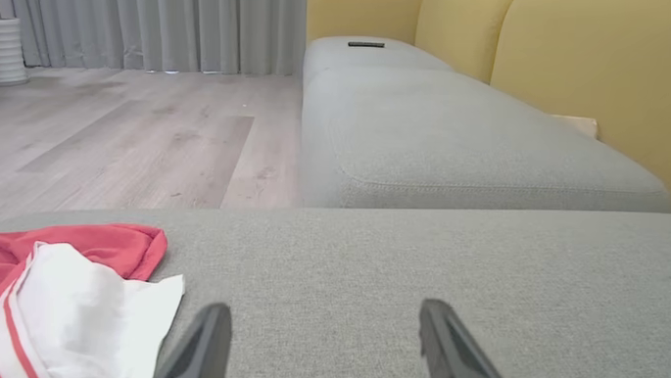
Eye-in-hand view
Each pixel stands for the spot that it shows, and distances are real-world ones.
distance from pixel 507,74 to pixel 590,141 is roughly 28.7 inches
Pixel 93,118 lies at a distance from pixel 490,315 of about 96.7 inches.
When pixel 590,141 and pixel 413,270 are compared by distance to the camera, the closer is pixel 413,270.
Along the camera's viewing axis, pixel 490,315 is 12.4 inches out.
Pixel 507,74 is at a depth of 63.4 inches.
